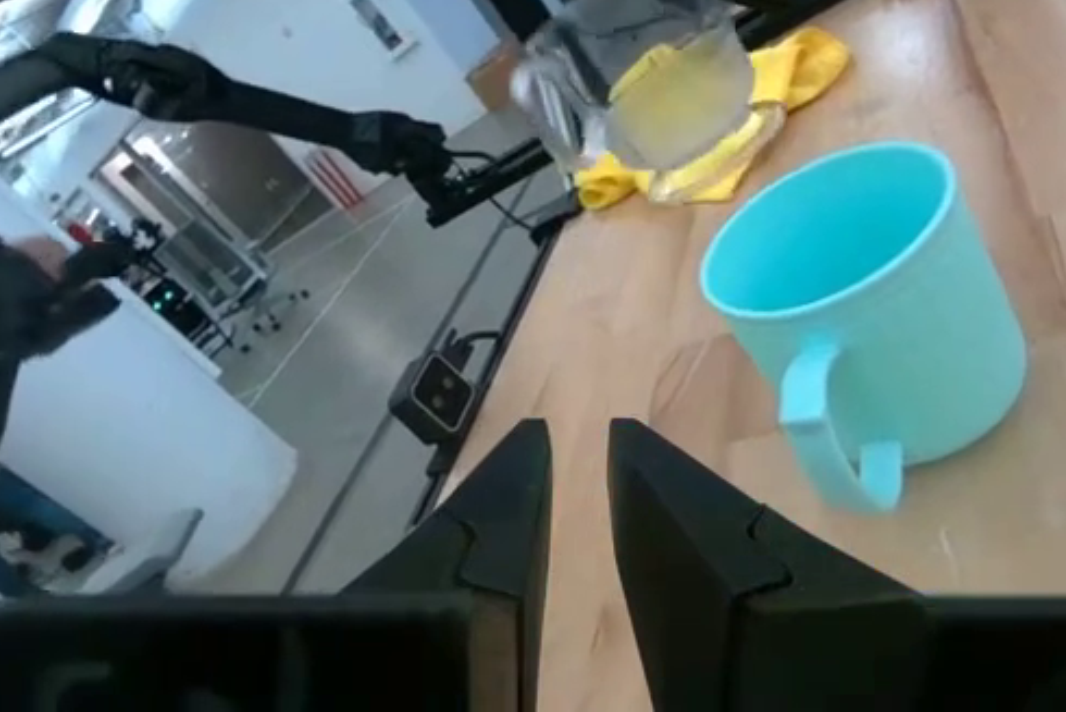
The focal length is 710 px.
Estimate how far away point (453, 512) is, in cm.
7.4
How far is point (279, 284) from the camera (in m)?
4.768
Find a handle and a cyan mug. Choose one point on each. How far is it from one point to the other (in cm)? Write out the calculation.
Handle: at (862, 493), depth ≈ 21.8 cm
Cyan mug: at (910, 397), depth ≈ 22.5 cm
Difference across the image ≈ 3.5 cm
Depth difference = 22.5 - 21.8 = 0.7 cm
Straight-line distance = sqrt(difference across the image^2 + depth difference^2) = sqrt(3.5^2 + 0.7^2) = 3.6 cm
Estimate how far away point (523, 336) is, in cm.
54.1
